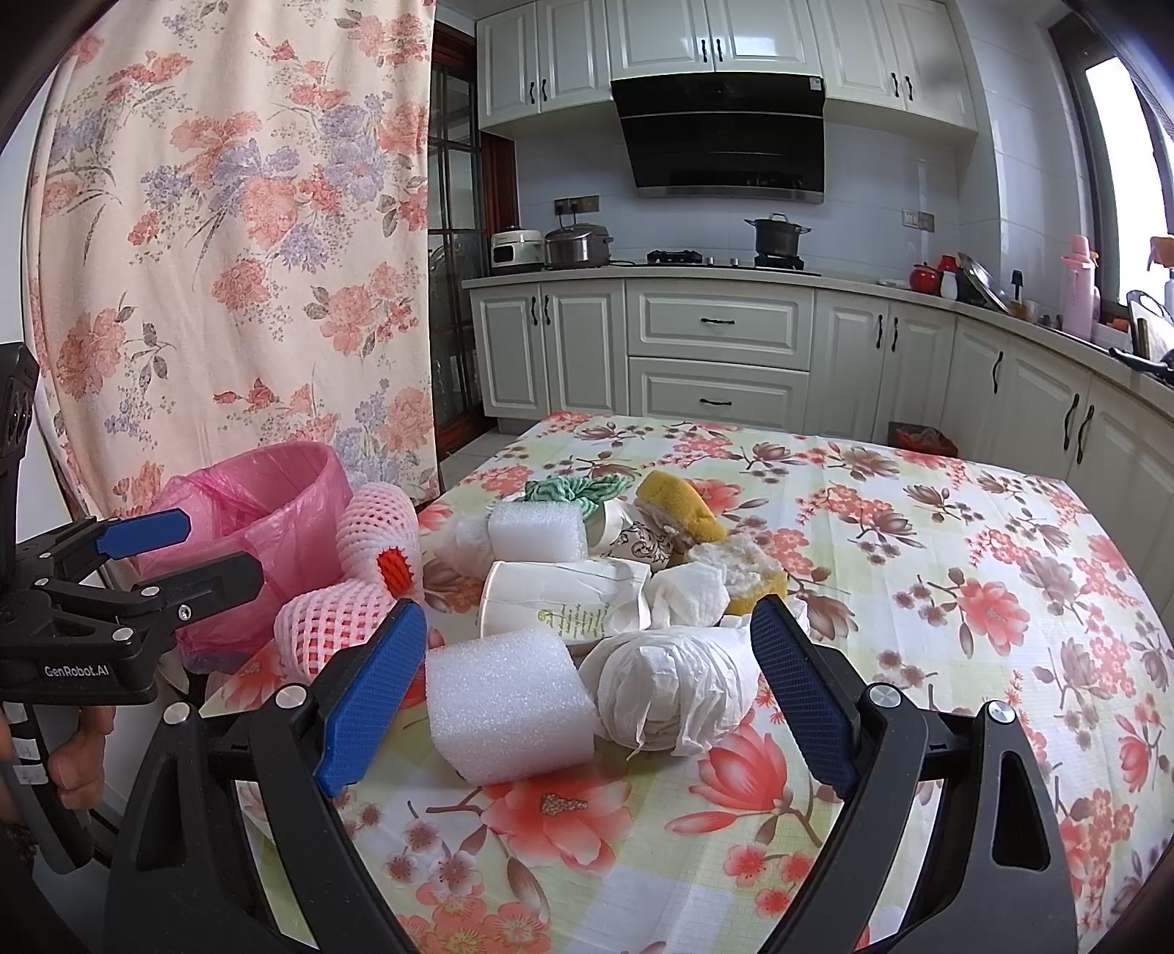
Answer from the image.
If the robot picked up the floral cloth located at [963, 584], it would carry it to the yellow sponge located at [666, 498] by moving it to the left in the frame.
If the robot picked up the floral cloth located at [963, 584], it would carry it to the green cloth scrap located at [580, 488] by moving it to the left in the frame.
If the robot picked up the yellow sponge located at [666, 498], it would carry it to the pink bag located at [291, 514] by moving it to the left in the frame.
